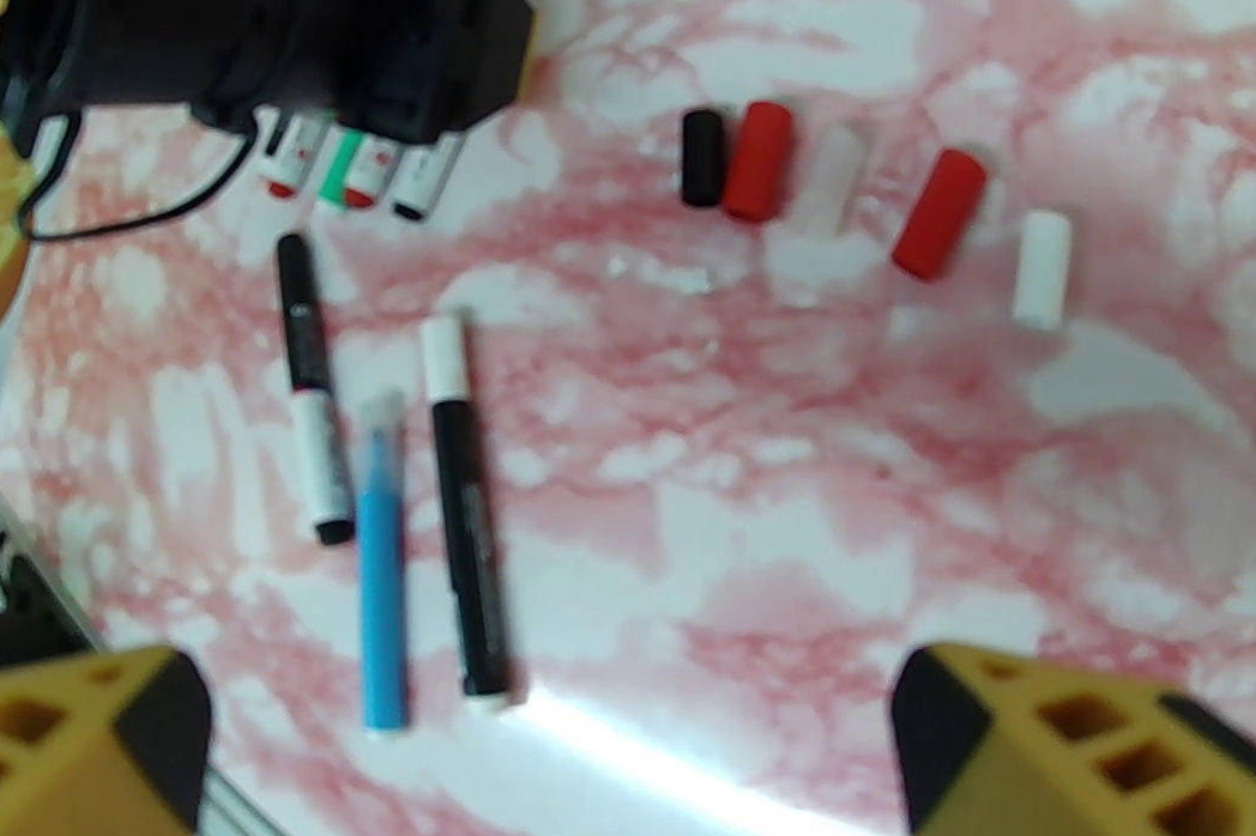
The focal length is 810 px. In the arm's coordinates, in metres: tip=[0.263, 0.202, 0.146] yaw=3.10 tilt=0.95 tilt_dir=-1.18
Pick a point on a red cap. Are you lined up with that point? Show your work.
Red cap: at (942, 212)
Spot straight below the gripper: (820, 639)
Offset right in the picture: about 0.051 m
Offset up in the picture: about 0.114 m
Picture right, in the arm's axes = (cos(yaw), sin(yaw)) = (cos(3.10), sin(3.10)) = (-0.999, 0.042)
Picture up, in the arm's axes = (-sin(yaw), cos(yaw)) = (-0.042, -0.999)
Move = offset right * picture right + offset up * picture up = 0.051 * (-0.999, 0.042) + 0.114 * (-0.042, -0.999) = (-0.056, -0.112) m
Goal = tip + move = (0.263, 0.202) + (-0.056, -0.112) = (0.207, 0.090) m
Length of the move = sqrt((-0.056)^2 + (-0.112)^2) = 0.125 m
Lined up (within 0.02 m)? 0.125 >= 0.02, so no
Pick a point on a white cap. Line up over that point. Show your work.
White cap: at (447, 379)
Spot straight below the gripper: (820, 639)
Offset right in the picture: about -0.122 m
Offset up in the picture: about 0.094 m
Picture right, in the arm's axes = (cos(yaw), sin(yaw)) = (cos(3.10), sin(3.10)) = (-0.999, 0.042)
Picture up, in the arm's axes = (-sin(yaw), cos(yaw)) = (-0.042, -0.999)
Move = offset right * picture right + offset up * picture up = -0.122 * (-0.999, 0.042) + 0.094 * (-0.042, -0.999) = (0.118, -0.099) m
Goal = tip + move = (0.263, 0.202) + (0.118, -0.099) = (0.381, 0.103) m
Length of the move = sqrt(0.118^2 + (-0.099)^2) = 0.154 m
Lined up before the move (within 0.02 m)? 0.154 >= 0.02, so no
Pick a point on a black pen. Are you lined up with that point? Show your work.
Black pen: at (458, 438)
Spot straight below the gripper: (820, 639)
Offset right in the picture: about -0.118 m
Offset up in the picture: about 0.072 m
Picture right, in the arm's axes = (cos(yaw), sin(yaw)) = (cos(3.10), sin(3.10)) = (-0.999, 0.042)
Picture up, in the arm's axes = (-sin(yaw), cos(yaw)) = (-0.042, -0.999)
Move = offset right * picture right + offset up * picture up = -0.118 * (-0.999, 0.042) + 0.072 * (-0.042, -0.999) = (0.115, -0.077) m
Goal = tip + move = (0.263, 0.202) + (0.115, -0.077) = (0.378, 0.125) m
Length of the move = sqrt(0.115^2 + (-0.077)^2) = 0.138 m
Lined up (within 0.02 m)? 0.138 >= 0.02, so no
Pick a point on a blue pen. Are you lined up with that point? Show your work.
Blue pen: at (384, 634)
Spot straight below the gripper: (820, 639)
Offset right in the picture: about -0.155 m
Offset up in the picture: about 0.002 m
Picture right, in the arm's axes = (cos(yaw), sin(yaw)) = (cos(3.10), sin(3.10)) = (-0.999, 0.042)
Picture up, in the arm's axes = (-sin(yaw), cos(yaw)) = (-0.042, -0.999)
Move = offset right * picture right + offset up * picture up = -0.155 * (-0.999, 0.042) + 0.002 * (-0.042, -0.999) = (0.155, -0.009) m
Goal = tip + move = (0.263, 0.202) + (0.155, -0.009) = (0.418, 0.193) m
Length of the move = sqrt(0.155^2 + (-0.009)^2) = 0.155 m
Lined up (within 0.02 m)? 0.155 >= 0.02, so no
